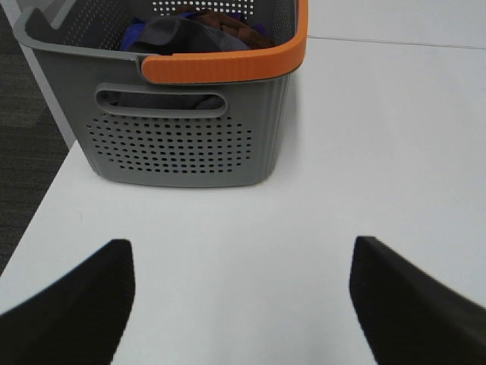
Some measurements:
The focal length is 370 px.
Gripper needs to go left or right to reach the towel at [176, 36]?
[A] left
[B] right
[A] left
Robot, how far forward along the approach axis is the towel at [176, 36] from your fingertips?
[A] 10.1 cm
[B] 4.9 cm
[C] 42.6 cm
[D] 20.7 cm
[C] 42.6 cm
